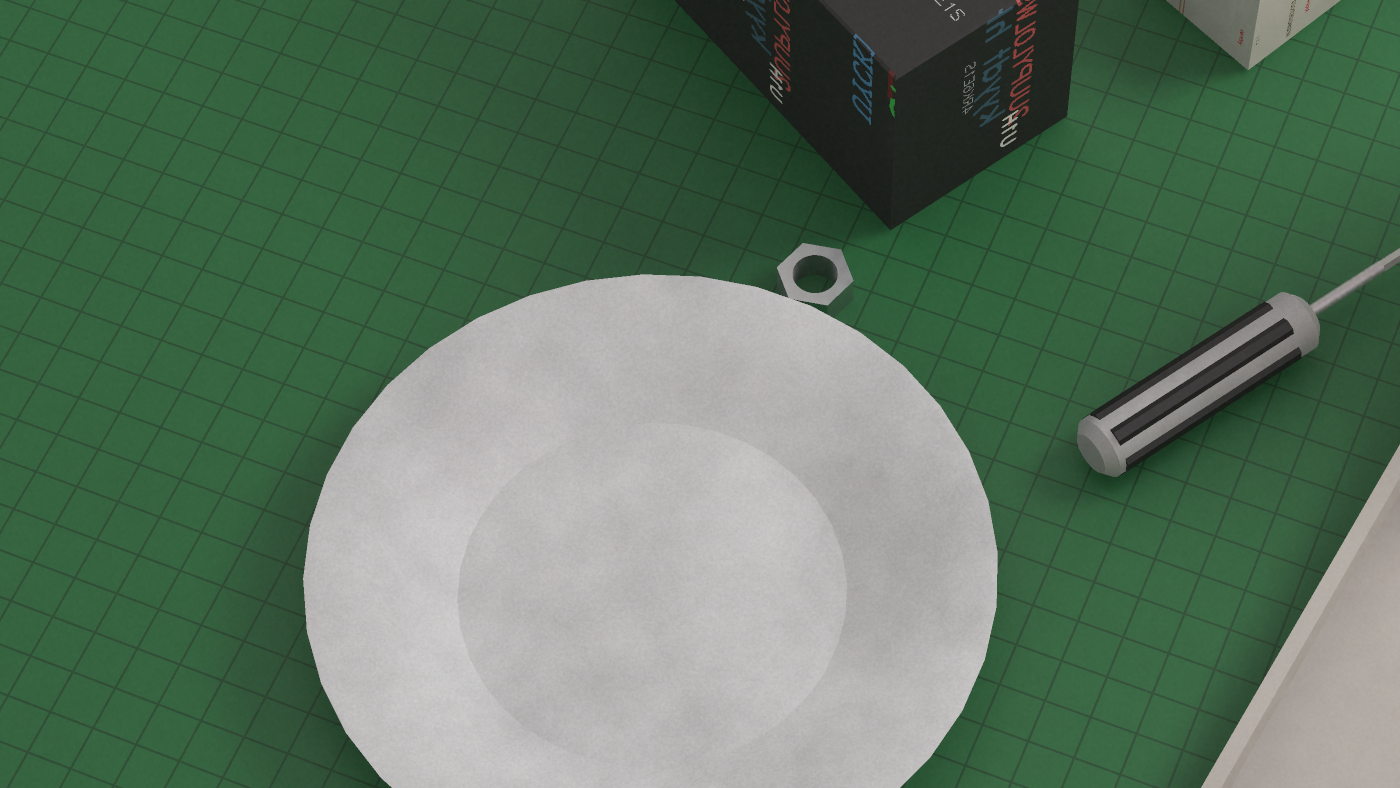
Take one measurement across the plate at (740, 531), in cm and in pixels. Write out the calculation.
Real size ≈ 18.5 cm
Endpoints: (309, 531), (993, 531)
Apparent size = 993 − 309 = 684 px
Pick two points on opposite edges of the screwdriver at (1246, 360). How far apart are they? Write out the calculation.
Real size ≈ 1.8 cm
Endpoints: (1225, 327), (1261, 383)
Apparent size = √((1261 − 1225)² + (383 − 327)²) = 67 px
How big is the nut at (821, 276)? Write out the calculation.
Real size ≈ 2.1 cm
Endpoints: (784, 261), (852, 290)
Apparent size = √((852 − 784)² + (290 − 261)²) = 74 px
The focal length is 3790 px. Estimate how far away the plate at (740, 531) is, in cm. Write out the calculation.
Depth = focal length × real size ÷ apparent size = 3790 × 18.5 ÷ 684 = 102.5 cm
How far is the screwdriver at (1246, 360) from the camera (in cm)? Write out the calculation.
Depth = focal length × real size ÷ apparent size = 3790 × 1.8 ÷ 67 = 101.8 cm
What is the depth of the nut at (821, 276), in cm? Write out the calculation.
Depth = focal length × real size ÷ apparent size = 3790 × 2.1 ÷ 74 = 107.6 cm
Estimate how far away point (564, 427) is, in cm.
105.5
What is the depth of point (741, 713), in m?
1.01
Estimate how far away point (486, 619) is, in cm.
102.6
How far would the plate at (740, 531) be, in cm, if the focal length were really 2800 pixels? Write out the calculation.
Depth = focal length × real size ÷ apparent size = 2800 × 18.5 ÷ 684 = 75.7 cm
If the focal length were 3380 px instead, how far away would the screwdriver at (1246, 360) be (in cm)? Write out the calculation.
Depth = focal length × real size ÷ apparent size = 3380 × 1.8 ÷ 67 = 90.8 cm
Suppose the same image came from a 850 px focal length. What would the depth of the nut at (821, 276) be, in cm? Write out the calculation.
Depth = focal length × real size ÷ apparent size = 850 × 2.1 ÷ 74 = 24.1 cm
